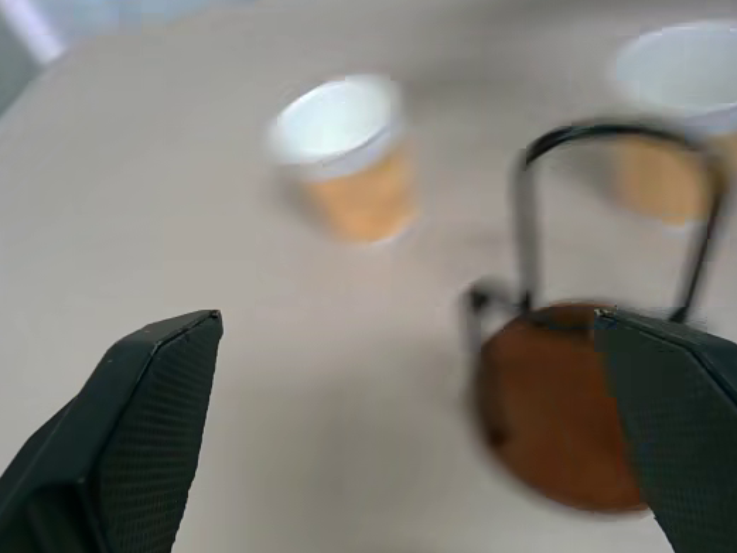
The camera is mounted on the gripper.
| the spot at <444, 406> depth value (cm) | 28.0 |
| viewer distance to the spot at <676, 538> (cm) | 7.8 |
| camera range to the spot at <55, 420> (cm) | 6.3 |
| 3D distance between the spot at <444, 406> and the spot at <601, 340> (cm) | 18.4 |
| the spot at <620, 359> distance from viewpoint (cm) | 9.7 |
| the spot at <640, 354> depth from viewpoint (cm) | 9.0 |
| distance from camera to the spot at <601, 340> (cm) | 10.4 |
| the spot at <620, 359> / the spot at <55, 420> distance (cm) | 8.6 |
